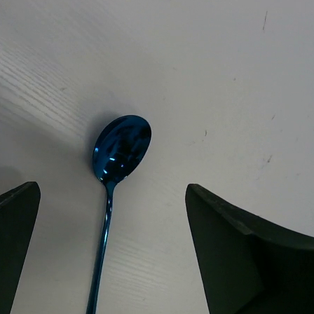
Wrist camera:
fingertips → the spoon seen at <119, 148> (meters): 0.031
